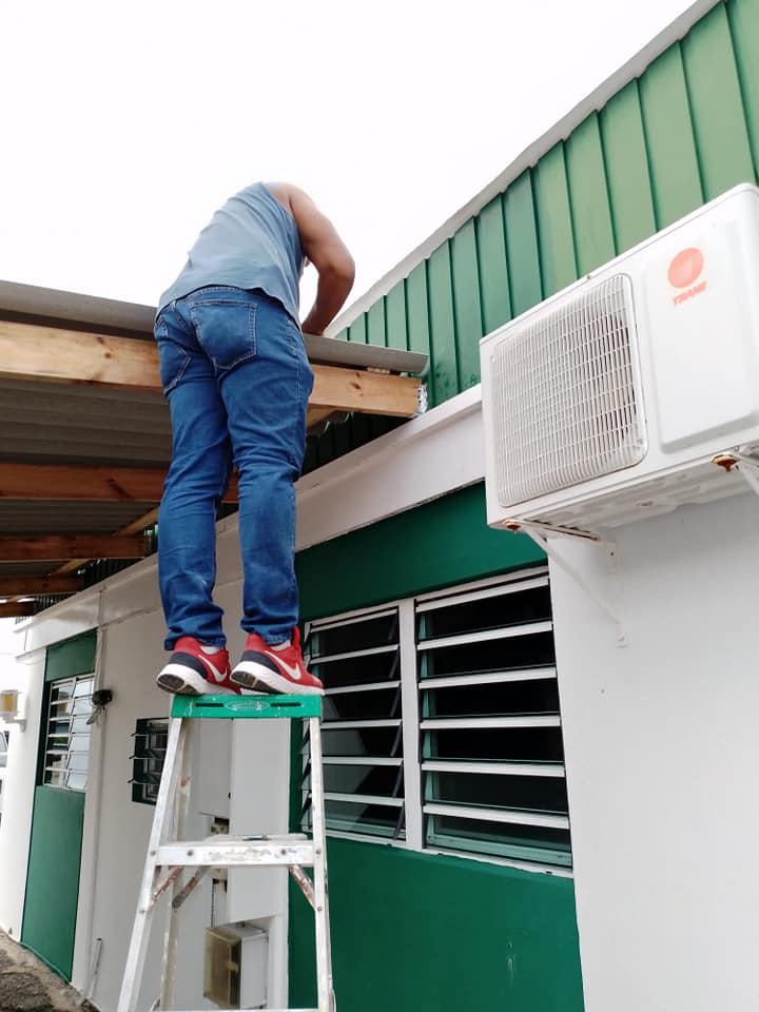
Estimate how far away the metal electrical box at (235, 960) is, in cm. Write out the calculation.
Opposite edges: (234, 922), (234, 1009)
Actual size: about 35.9 cm
Size in pixels = 1009 - 922 = 87 px
Focal length: about 800 px
Distance from the camera = focal length * actual size / size in pixels = 800 * 35.9 / 87 = 330.1 cm
